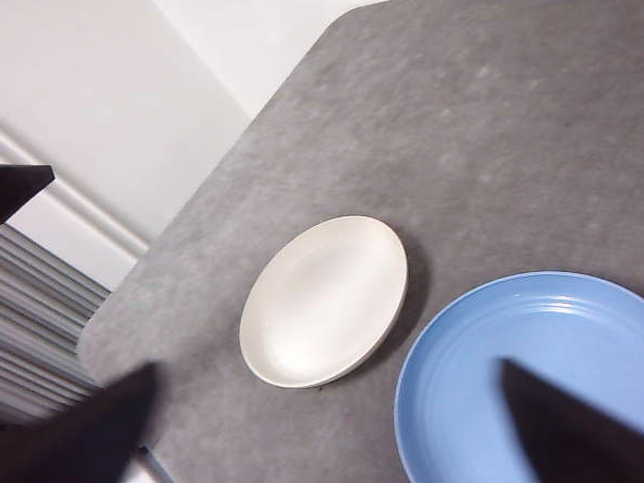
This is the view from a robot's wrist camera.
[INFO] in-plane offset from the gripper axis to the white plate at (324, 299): Left 1 cm, then down 16 cm
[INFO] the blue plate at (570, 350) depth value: 35 cm
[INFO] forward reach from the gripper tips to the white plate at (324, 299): 36 cm
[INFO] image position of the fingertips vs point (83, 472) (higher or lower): Higher
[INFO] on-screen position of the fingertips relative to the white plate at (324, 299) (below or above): Below
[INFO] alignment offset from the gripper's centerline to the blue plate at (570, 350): Right 17 cm, then down 12 cm
